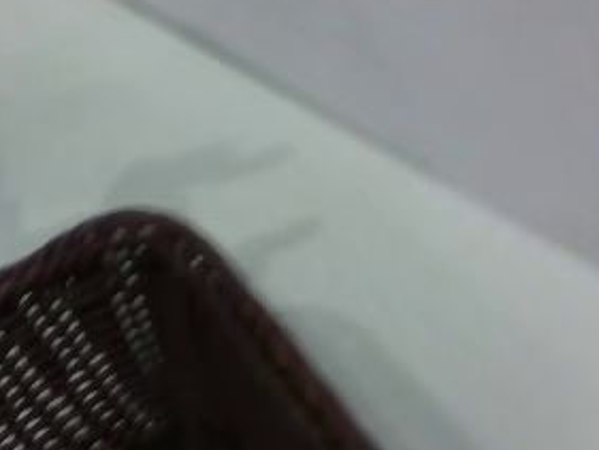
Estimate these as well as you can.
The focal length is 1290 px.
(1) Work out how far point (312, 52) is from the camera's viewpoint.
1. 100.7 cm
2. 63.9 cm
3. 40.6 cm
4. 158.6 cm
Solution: 2
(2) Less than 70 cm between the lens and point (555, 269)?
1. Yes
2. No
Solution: 1
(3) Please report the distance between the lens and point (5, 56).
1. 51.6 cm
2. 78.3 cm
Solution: 2
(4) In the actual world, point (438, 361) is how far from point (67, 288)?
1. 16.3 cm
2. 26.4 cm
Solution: 1
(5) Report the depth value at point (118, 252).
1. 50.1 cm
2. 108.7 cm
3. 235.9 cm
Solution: 1
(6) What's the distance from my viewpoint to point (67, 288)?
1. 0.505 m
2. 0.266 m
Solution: 1
